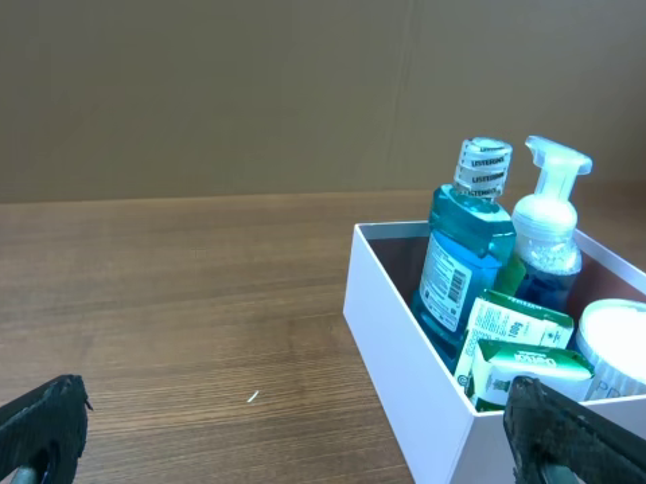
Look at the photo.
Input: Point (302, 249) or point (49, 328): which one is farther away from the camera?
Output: point (302, 249)
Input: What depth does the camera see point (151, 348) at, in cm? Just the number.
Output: 34.2
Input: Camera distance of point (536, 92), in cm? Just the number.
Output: 64.8
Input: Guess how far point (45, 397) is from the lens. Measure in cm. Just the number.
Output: 7.8
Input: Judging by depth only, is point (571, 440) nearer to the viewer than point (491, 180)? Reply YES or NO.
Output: YES.
